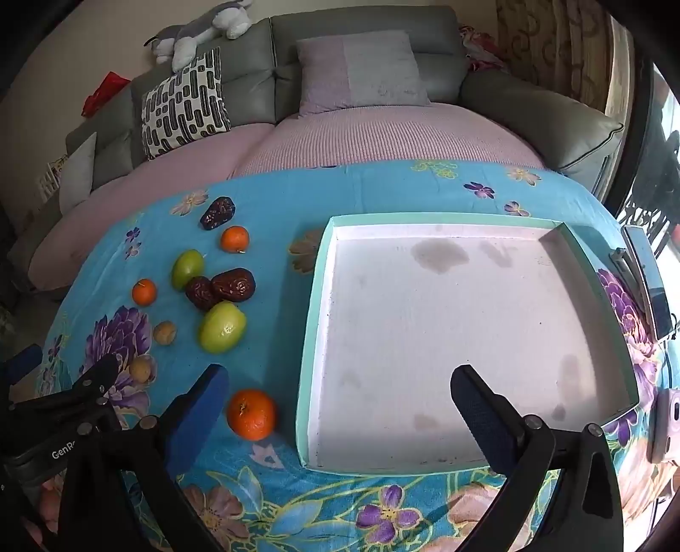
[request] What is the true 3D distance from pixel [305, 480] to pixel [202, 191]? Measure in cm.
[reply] 48.6 centimetres
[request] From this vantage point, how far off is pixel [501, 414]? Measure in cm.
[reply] 6.4 centimetres
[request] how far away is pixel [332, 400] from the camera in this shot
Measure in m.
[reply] 0.181 metres
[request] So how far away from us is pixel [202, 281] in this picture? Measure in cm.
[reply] 24.2 centimetres
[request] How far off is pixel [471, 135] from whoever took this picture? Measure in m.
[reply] 0.447 metres
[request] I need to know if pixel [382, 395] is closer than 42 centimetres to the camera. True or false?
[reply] True
